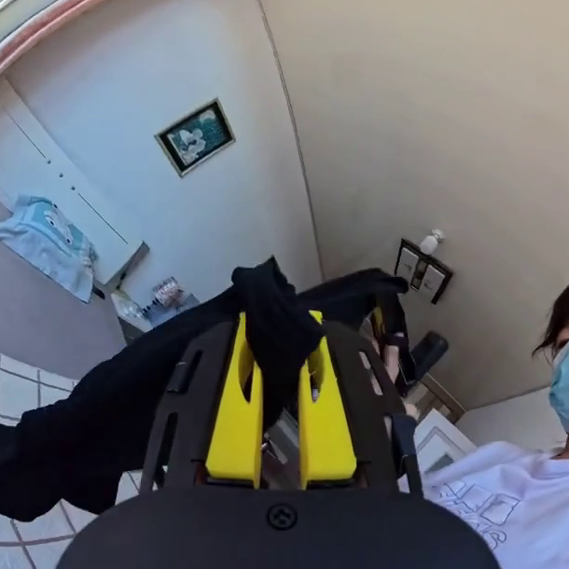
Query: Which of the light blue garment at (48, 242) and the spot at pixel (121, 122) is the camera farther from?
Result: spot at pixel (121, 122)
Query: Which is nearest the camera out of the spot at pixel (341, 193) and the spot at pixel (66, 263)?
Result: spot at pixel (66, 263)
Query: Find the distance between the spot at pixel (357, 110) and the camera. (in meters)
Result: 2.11
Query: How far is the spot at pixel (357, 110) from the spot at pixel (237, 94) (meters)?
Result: 1.17
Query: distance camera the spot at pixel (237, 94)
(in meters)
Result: 2.23
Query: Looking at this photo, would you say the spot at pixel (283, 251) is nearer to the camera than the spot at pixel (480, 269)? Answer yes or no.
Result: no
